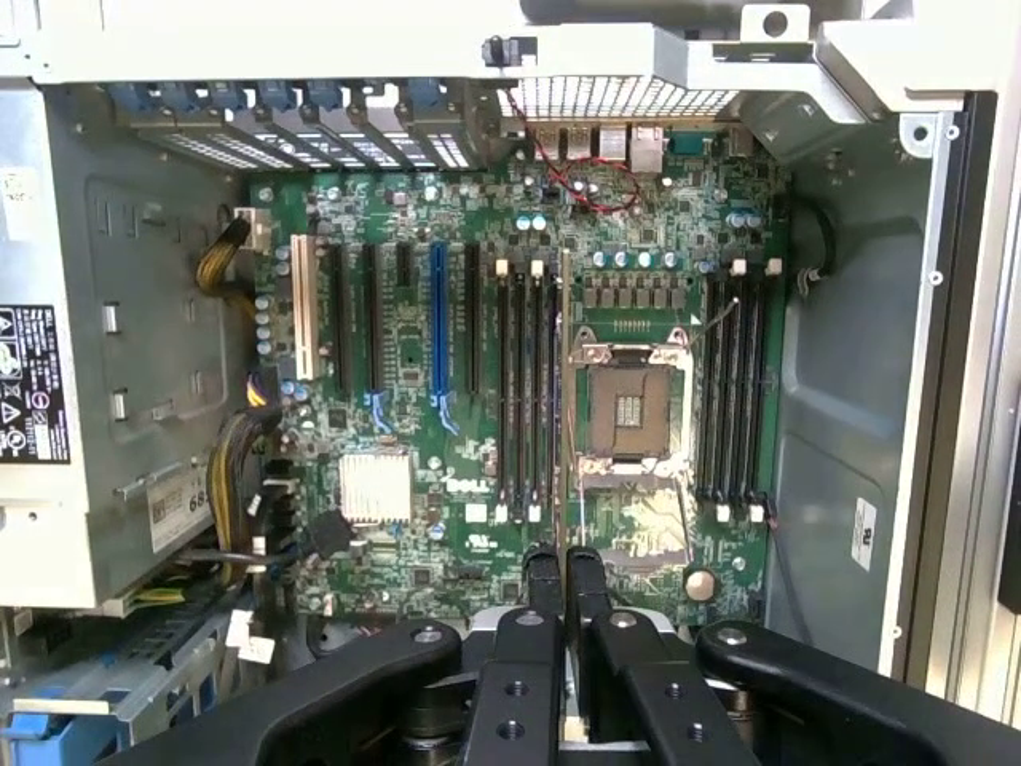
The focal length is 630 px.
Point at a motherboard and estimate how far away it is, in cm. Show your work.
Pixel: (512, 367)
Edge pixels: (278, 392), (777, 375)
Span in pixels = √((777 - 278)² + (392 - 375)²) = 499 px
Physical span ≈ 30.6 cm
Depth = focal length × physical span / span in pixels = 630 × 30.6 / 499 = 38.6 cm
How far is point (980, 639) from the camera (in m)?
0.23
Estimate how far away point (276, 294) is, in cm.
38.3
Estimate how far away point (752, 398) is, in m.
0.38
